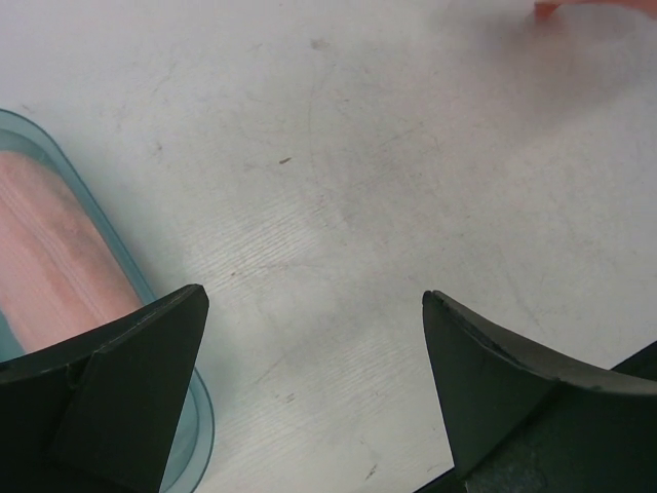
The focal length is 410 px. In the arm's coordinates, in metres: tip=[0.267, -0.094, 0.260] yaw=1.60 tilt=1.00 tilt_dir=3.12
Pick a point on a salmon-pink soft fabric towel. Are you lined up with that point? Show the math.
Salmon-pink soft fabric towel: pixel (65, 287)
Going straight down, the gripper lands at: (304, 298)
Error right in the image ≈ -0.182 m
Error up in the image ≈ 0.007 m
Image right, in the arm's axes = (cos(yaw), sin(yaw)) = (cos(1.60), sin(1.60)) = (-0.029, 1.000)
Image up, in the arm's axes = (-sin(yaw), cos(yaw)) = (-1.000, -0.029)
Move = error right × image right + error up × image up = -0.182 × (-0.029, 1.000) + 0.007 × (-1.000, -0.029) = (-0.002, -0.182) m
Target = tip + move = (0.267, -0.094) + (-0.002, -0.182) = (0.265, -0.276) m
Distance to move = √((-0.002)² + (-0.182)²) = 0.182 m
Lined up (within 0.02 m)? 0.182 ≥ 0.02, so no
